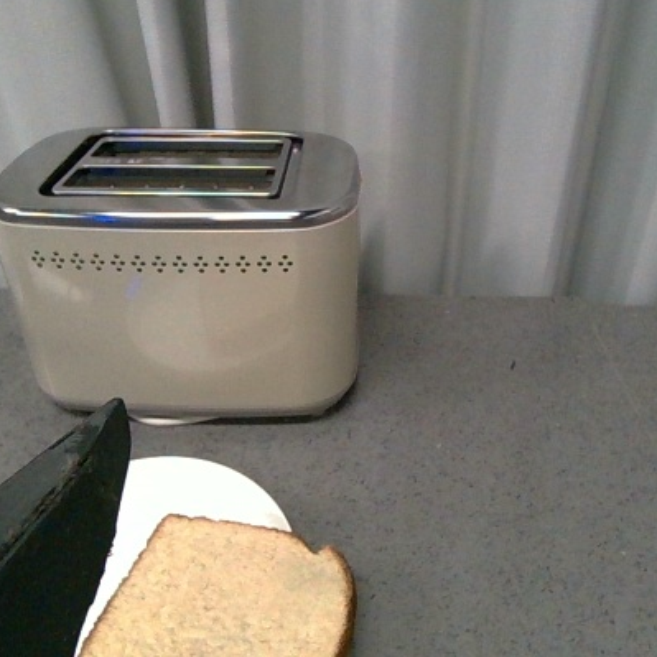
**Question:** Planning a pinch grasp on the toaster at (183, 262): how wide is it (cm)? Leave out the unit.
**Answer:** 23.5

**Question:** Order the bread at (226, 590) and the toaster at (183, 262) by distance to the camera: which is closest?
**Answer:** bread

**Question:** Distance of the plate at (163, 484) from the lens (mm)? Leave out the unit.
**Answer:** 438

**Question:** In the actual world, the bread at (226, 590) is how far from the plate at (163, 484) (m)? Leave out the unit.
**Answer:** 0.102

